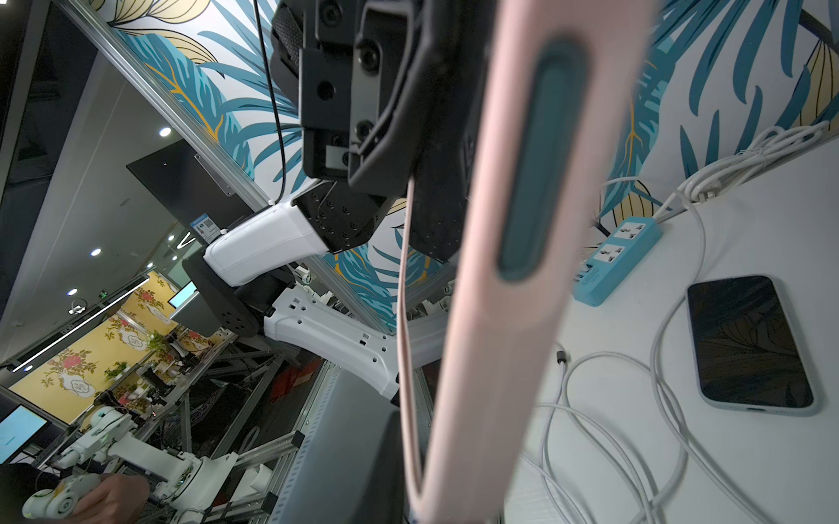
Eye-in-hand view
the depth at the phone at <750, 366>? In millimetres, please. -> 288 millimetres.
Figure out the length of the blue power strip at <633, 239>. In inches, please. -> 6.6 inches.
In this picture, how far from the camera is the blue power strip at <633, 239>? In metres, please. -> 0.462 metres.
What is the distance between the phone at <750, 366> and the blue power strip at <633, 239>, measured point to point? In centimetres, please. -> 21.7 centimetres.
